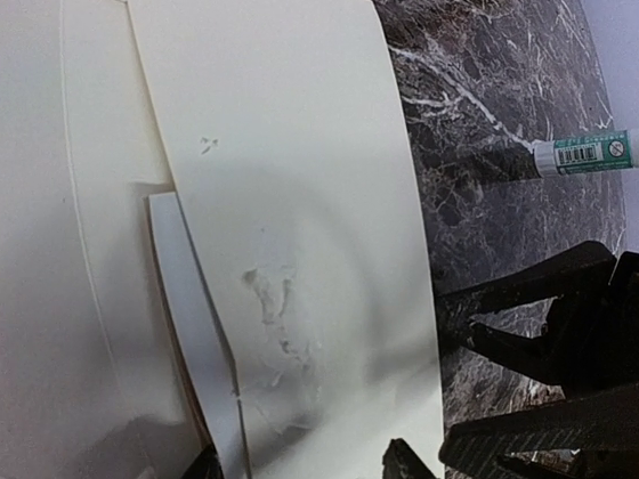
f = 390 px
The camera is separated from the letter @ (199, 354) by 9.0 cm.
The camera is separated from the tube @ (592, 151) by 19.3 cm.
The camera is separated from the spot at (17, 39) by 6.3 cm.
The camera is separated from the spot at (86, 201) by 7.5 cm.
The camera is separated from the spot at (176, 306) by 8.7 cm.
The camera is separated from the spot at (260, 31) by 10.4 cm.
